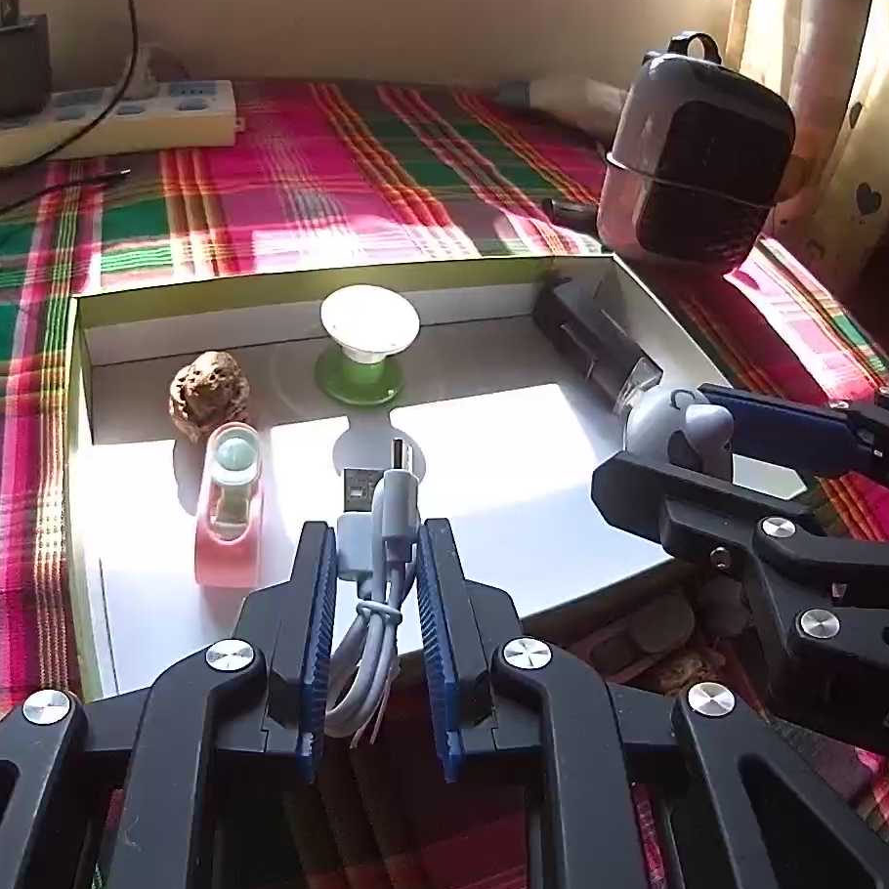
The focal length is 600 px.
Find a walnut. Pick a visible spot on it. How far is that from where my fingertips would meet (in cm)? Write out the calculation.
Where the fingertips would meet: pixel (373, 541), depth ≈ 13.1 cm
Walnut: pixel (208, 393), depth ≈ 18.3 cm
Ahead = object depth − fingertip depth = 18.3 − 13.1 = 5.2 cm
Right of the fingertips ≈ -5.2 cm
Down from the fingertips ≈ -3.2 cm
Total distance = √(ahead² + right² + down²) = √(5.2² + (-5.2)² + (-3.2)²) = 8.0 cm
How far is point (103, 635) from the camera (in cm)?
13.8
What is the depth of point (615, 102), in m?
0.461
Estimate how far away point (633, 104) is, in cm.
28.6
